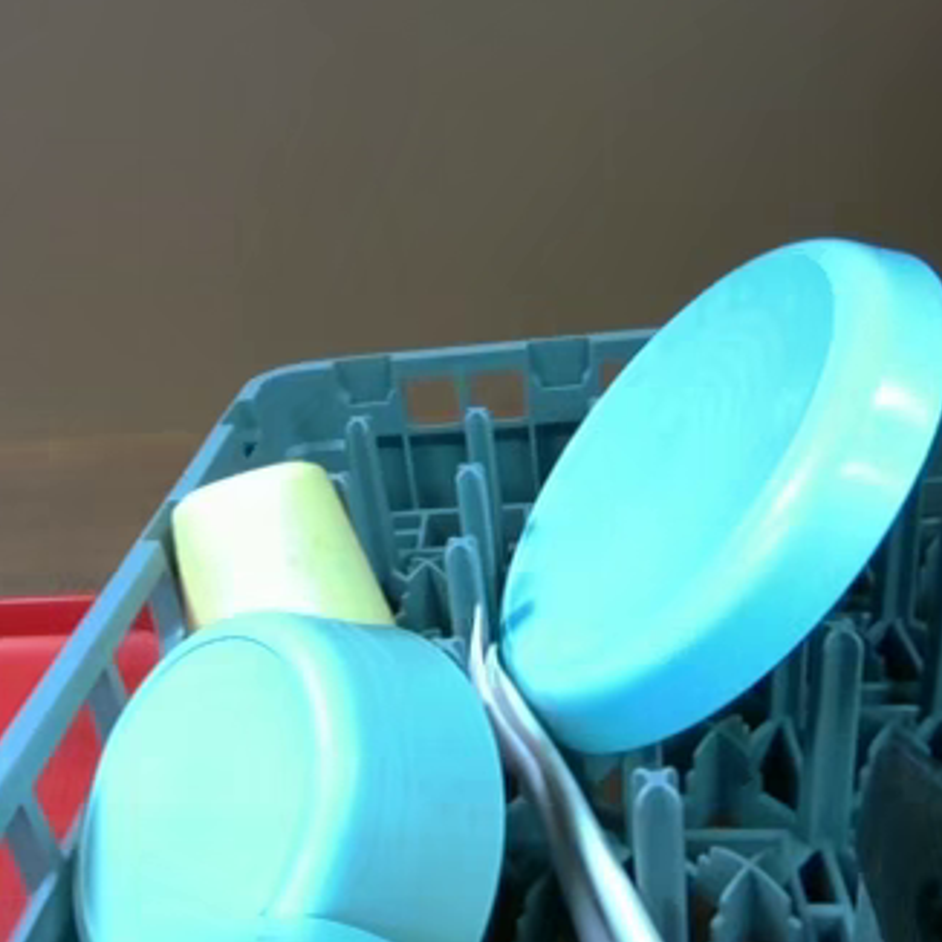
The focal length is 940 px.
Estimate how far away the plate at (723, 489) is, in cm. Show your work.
Actual span ≈ 16.5 cm
Opposite edges: (544, 723), (908, 255)
Apparent span = √((908 - 544)² + (723 - 255)²) = 593 px
Distance = focal length × actual span / apparent span = 940 × 16.5 / 593 = 26.2 cm
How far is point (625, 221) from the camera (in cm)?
58.4
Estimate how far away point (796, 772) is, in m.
0.304
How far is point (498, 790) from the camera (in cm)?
22.4
